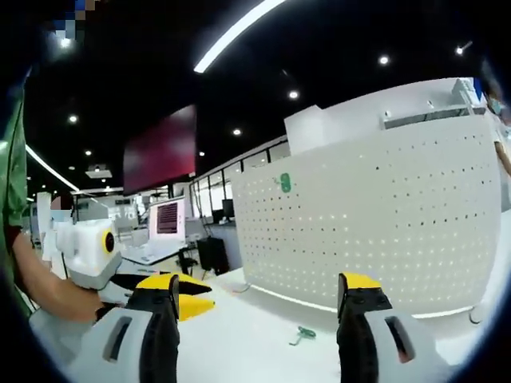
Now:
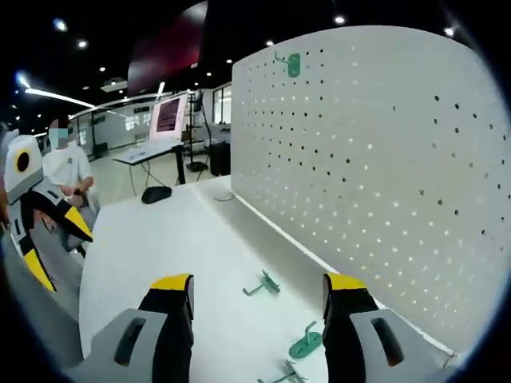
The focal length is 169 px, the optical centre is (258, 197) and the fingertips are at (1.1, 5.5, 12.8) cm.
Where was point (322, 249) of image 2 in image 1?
[332, 301]
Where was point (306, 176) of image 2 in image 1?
[308, 259]
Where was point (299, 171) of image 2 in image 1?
[302, 256]
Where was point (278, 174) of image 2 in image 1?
[286, 262]
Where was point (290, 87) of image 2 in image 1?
[285, 199]
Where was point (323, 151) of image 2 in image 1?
[317, 239]
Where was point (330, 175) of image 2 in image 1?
[325, 254]
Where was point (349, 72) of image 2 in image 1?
[324, 184]
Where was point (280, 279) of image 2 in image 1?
[312, 328]
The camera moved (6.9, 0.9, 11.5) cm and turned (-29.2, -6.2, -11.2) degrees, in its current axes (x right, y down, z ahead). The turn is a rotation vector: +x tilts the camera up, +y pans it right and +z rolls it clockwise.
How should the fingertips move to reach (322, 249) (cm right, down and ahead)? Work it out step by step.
Match in image 1: (332, 301)
Lens distortion: too large to triangulate
Depth ~ 25.6 cm
Right of the camera ~ 10.6 cm
Down from the camera ~ 8.5 cm
From the fingertips = (right, down, depth) - fingertips = (10.6, 8.5, 25.6) - (1.1, 5.5, 12.8) = (9.5, 3.0, 12.8) cm
Is that point where the fingertips would close? no
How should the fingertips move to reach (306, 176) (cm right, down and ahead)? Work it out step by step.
Match in image 1: (308, 259)
Lens distortion: too large to triangulate
Depth ~ 25.1 cm
Right of the camera ~ 7.4 cm
Down from the camera ~ -3.2 cm
From the fingertips = (right, down, depth) - fingertips = (7.4, -3.2, 25.1) - (1.1, 5.5, 12.8) = (6.3, -8.7, 12.3) cm
Is that point where the fingertips would close? no
